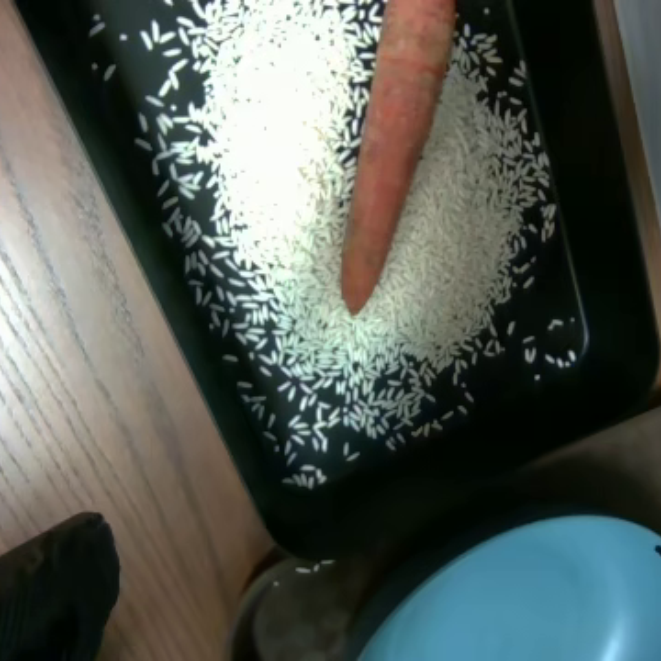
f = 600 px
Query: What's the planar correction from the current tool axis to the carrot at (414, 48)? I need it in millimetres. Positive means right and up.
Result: 10, 70
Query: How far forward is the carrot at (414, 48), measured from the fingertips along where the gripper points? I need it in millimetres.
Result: 167
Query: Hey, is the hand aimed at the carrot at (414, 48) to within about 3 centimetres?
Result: No.
